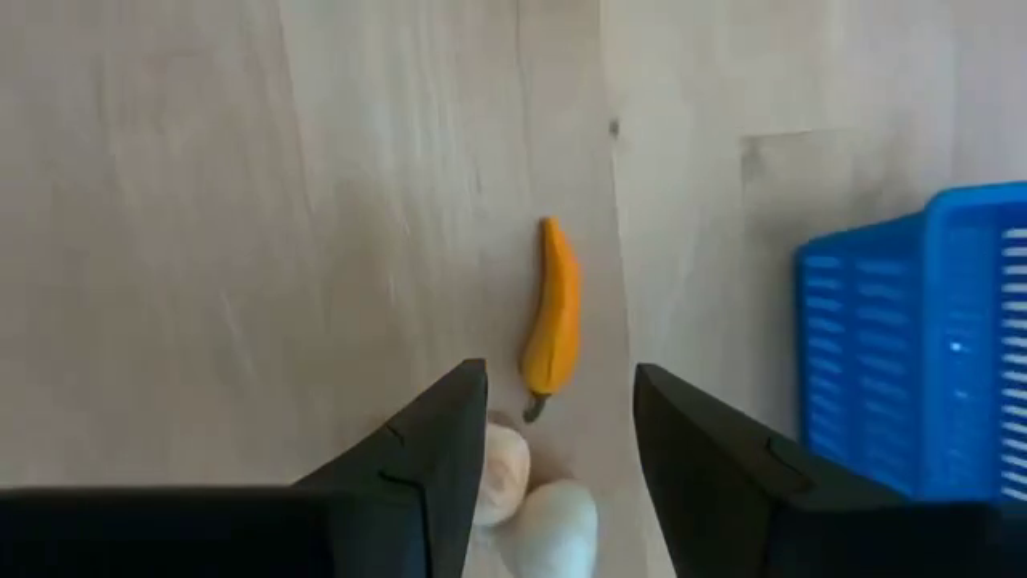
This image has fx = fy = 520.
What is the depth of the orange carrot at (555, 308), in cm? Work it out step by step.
Real span ~ 5.6 cm
Edge pixels: (541, 411), (566, 238)
Apparent span = sqrt((566 - 541)**2 + (411 - 238)**2) = 175 px
Depth = focal length * real span / apparent span = 520 * 5.6 / 175 = 16.6 cm
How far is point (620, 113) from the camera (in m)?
0.165
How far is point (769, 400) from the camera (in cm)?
18.9
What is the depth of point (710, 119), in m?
0.173
